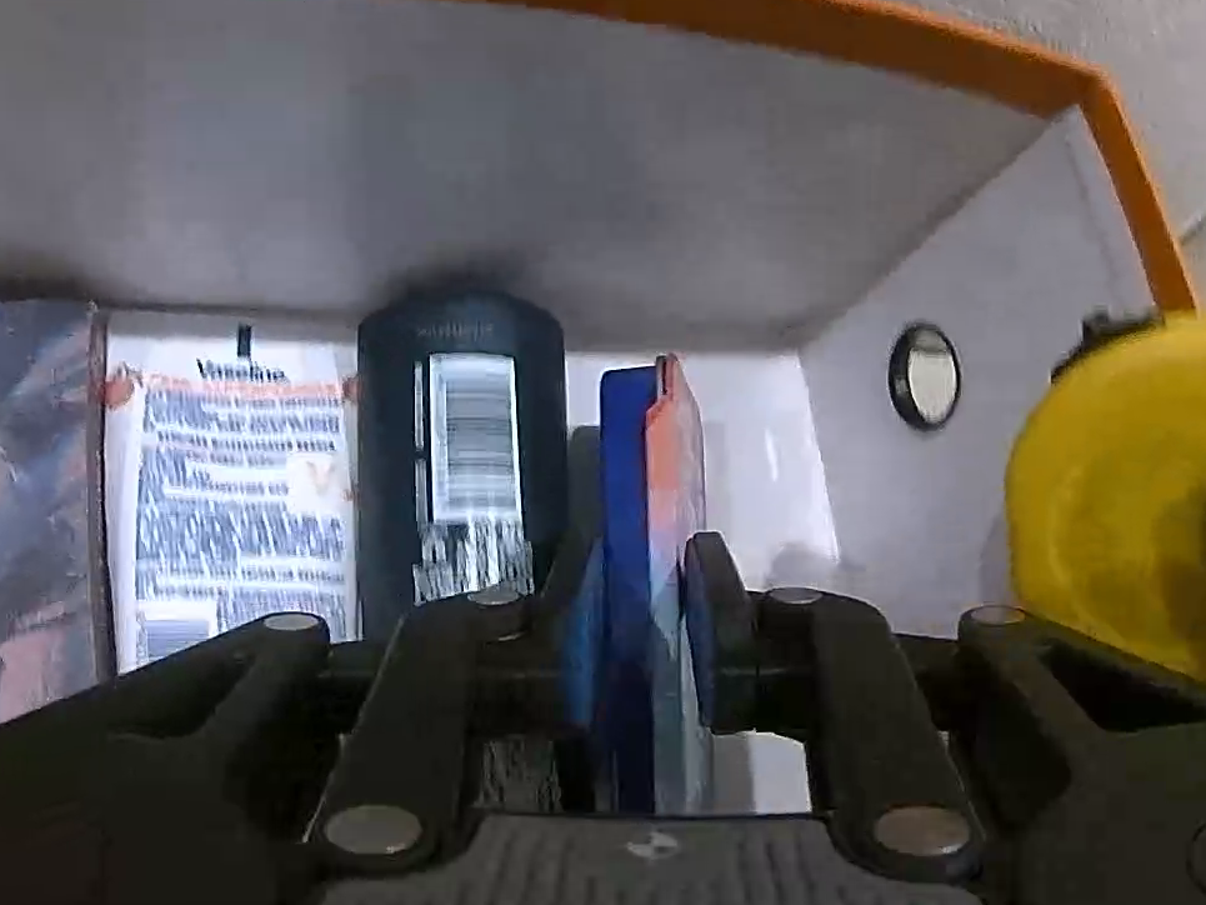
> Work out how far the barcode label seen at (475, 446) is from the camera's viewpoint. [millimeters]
About 150 millimeters from the camera.
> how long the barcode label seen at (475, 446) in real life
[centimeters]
My estimate is 2.8 centimeters.
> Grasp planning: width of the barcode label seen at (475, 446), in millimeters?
Just about 14 millimeters.
